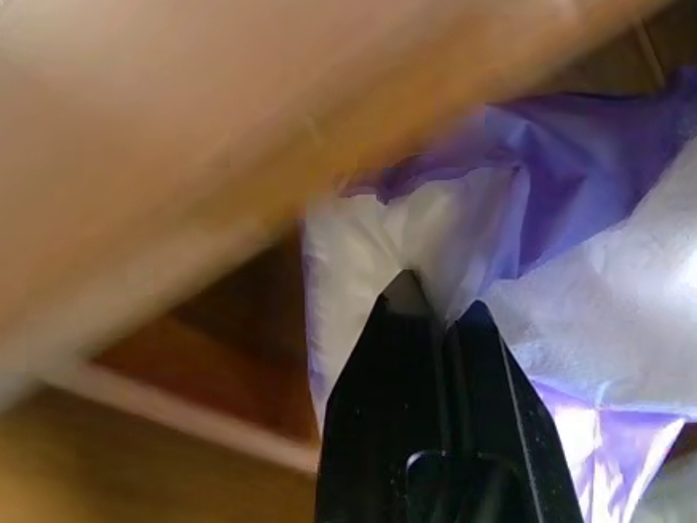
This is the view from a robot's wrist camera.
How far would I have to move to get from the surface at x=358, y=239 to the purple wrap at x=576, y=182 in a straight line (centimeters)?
3.9
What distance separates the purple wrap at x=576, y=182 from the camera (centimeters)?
9.9
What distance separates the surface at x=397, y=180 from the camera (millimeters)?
106
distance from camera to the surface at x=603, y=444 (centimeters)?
11.4
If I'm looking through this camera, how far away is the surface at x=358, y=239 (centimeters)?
11.4
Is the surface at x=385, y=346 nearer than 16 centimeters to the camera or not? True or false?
True
